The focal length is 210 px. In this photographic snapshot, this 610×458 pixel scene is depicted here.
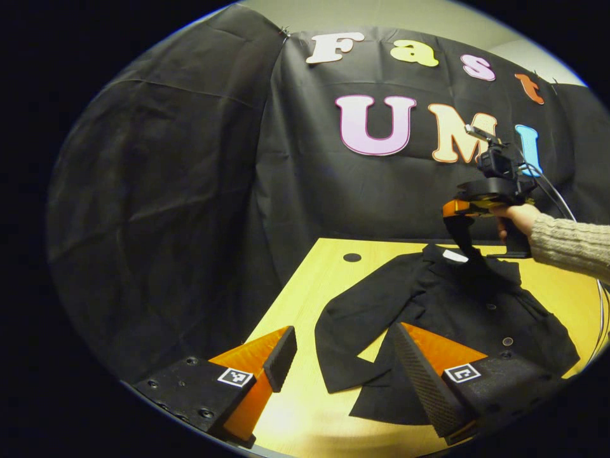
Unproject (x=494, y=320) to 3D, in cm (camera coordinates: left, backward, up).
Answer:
(-32.4, -19.7, -19.2)

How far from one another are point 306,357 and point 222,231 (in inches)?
19.04

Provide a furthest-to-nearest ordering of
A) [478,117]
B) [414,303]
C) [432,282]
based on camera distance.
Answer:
[478,117]
[432,282]
[414,303]

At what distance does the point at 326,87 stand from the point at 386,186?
0.537m

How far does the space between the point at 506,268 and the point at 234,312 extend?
85.9 centimetres

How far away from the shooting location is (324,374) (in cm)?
20.1

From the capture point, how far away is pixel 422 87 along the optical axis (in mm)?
502

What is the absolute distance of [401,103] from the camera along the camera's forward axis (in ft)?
1.810

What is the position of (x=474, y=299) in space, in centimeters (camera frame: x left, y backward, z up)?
(-32.6, -26.6, -16.4)

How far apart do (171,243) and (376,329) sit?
1.591 ft

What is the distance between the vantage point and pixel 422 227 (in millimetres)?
658

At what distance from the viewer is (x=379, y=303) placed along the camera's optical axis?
1.065 ft

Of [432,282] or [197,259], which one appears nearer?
[432,282]

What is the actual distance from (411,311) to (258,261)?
645mm

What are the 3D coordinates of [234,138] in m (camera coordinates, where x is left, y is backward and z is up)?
(0.254, -0.588, 0.340)

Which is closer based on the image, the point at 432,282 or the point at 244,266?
the point at 432,282

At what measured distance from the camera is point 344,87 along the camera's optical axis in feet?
1.987

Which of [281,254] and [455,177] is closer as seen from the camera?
[455,177]

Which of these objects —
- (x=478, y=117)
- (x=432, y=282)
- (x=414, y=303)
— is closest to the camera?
(x=414, y=303)

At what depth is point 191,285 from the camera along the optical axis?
465mm

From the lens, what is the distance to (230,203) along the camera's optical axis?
63.0cm

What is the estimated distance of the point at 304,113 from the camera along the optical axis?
2.243 feet

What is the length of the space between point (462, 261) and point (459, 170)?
0.401 m
